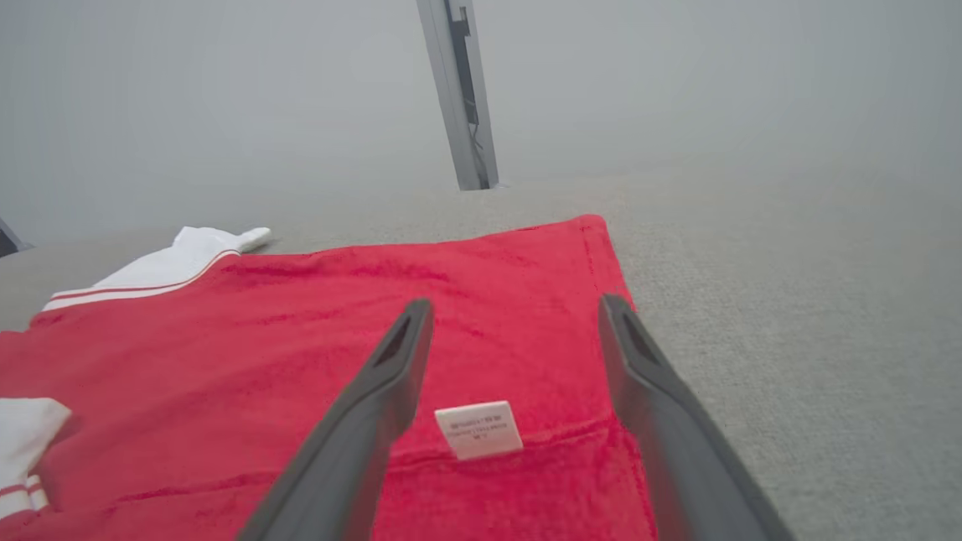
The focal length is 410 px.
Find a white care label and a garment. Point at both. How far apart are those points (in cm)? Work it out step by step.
White care label: pixel (478, 426), depth ≈ 14.9 cm
Garment: pixel (199, 371), depth ≈ 22.2 cm
Offset across the image ≈ 15.8 cm
Depth offset = 22.2 − 14.9 = 7.3 cm
Distance = √(offset across the image² + depth offset²) = √(15.8² + 7.3²) = 17.4 cm
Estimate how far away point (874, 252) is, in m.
0.238
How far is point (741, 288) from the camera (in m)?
0.231
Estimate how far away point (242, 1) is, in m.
0.545
